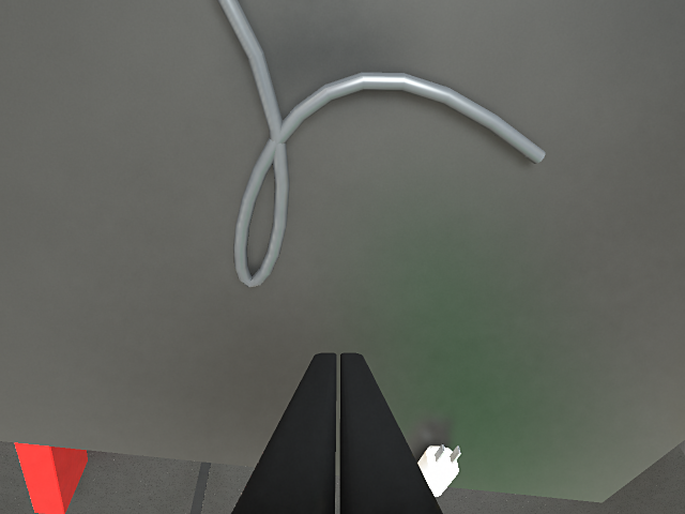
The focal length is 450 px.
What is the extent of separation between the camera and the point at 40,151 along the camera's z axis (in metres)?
0.201

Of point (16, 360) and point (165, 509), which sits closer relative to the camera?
point (16, 360)

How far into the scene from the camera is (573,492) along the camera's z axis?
420mm

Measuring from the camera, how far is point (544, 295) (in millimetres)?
265

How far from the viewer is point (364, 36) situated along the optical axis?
0.582 ft

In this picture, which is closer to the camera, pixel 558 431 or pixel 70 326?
pixel 70 326

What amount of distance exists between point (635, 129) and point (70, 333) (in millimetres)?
319

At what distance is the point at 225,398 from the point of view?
1.036ft

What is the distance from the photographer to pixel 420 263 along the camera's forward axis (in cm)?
24.8

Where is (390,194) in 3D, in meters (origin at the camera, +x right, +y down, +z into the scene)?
(0.023, -0.030, 0.221)

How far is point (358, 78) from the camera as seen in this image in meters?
0.181

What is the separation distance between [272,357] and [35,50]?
198 millimetres

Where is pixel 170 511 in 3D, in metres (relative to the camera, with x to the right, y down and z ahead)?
(-0.924, 1.368, 2.444)

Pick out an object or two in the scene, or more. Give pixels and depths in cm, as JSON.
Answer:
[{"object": "plug", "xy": [439, 467], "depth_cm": 34.5}]

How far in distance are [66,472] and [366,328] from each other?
2.085m

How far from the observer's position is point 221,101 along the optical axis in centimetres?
19.1

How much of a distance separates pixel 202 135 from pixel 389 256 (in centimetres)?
11.1

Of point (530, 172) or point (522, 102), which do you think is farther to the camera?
point (530, 172)
